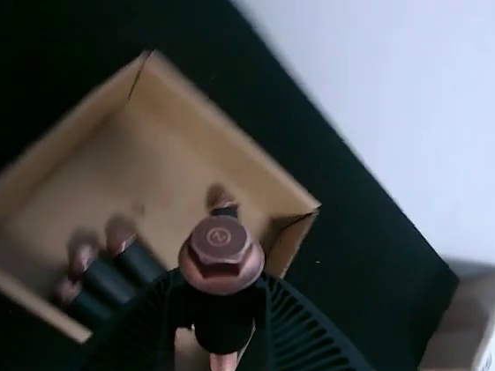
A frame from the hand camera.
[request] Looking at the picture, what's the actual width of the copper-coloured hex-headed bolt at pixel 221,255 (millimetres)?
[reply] 20 mm.
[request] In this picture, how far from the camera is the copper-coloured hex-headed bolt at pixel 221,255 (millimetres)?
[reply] 96 mm.
